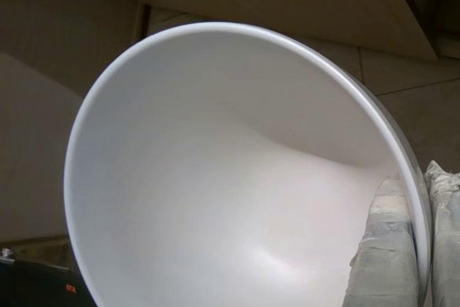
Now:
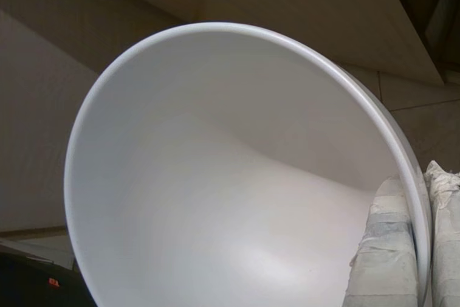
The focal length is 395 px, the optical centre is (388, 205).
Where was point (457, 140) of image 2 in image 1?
[457, 128]
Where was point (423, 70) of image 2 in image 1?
[408, 36]
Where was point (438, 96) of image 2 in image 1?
[432, 75]
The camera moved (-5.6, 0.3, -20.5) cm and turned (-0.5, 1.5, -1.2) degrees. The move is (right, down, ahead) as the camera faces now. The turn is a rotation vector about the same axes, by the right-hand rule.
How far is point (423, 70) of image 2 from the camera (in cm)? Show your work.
In image 1: (408, 36)
Lens distortion: small
With the camera's turn undone = (408, 36) rotated by (0.5, -1.5, 1.2) degrees = (401, 32)
Shift in y = 32 - 70 = -38 px
Pixels from centre = 32 - 205 = -173 px
Depth = (focal length * move down - pixels from centre * move ahead) / shift = (395 * 0.3 - (-173) * (-20.5)) / (-38) = (118.5 - 3546.5) / (-38) = -3428 / (-38) = 90.2 cm
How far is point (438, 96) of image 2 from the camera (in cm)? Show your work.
In image 1: (432, 75)
Lens distortion: small
With the camera's turn undone = (432, 75) rotated by (0.5, -1.5, 1.2) degrees = (424, 72)
Shift in y = 72 - 96 = -24 px
Pixels from centre = 72 - 205 = -133 px
Depth = (focal length * move down - pixels from centre * move ahead) / shift = (395 * 0.3 - (-133) * (-20.5)) / (-24) = (118.5 - 2726.5) / (-24) = -2608 / (-24) = 108.7 cm
